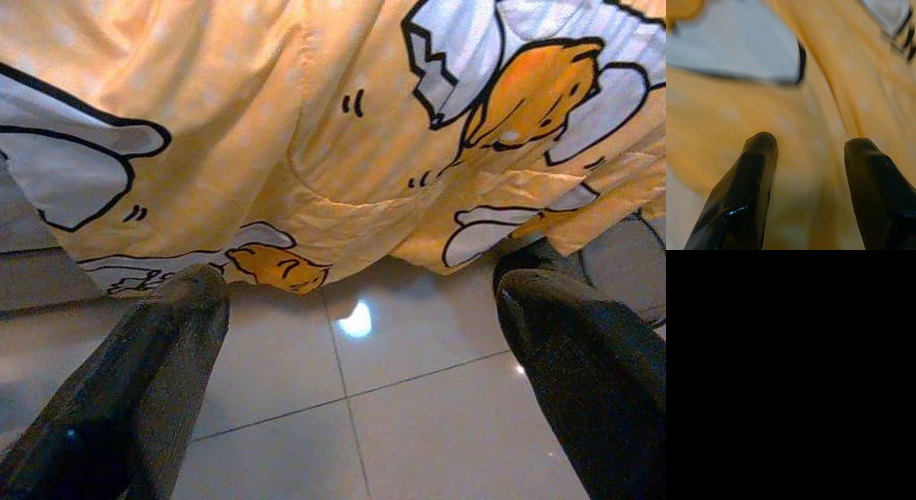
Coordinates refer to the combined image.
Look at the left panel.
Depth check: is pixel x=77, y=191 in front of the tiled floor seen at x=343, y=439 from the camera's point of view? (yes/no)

Yes.

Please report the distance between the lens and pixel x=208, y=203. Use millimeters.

375

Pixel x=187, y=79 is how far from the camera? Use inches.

10.4

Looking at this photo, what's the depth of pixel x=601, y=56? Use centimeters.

38.3

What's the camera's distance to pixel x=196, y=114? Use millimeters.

282

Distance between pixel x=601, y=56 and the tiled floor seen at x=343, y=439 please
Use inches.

26.1

